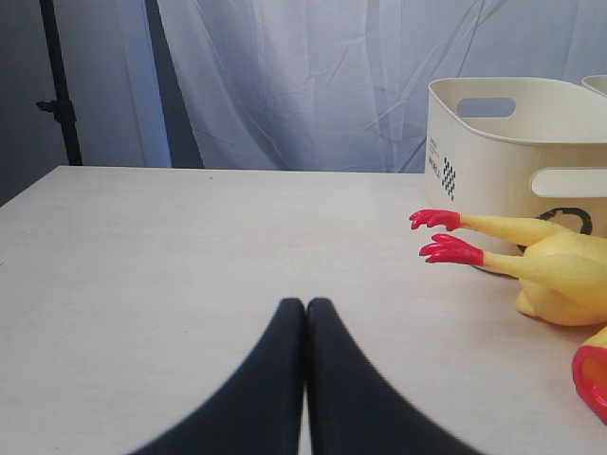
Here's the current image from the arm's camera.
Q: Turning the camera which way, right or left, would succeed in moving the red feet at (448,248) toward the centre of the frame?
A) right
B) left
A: A
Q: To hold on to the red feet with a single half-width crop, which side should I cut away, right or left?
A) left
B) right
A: A
